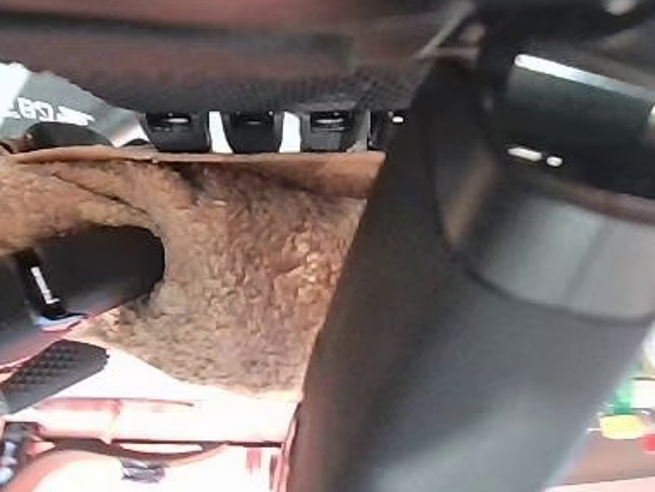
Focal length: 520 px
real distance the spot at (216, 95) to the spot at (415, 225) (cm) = 4
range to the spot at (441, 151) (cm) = 6
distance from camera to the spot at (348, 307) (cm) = 8
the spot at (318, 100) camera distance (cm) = 8
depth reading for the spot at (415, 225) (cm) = 6
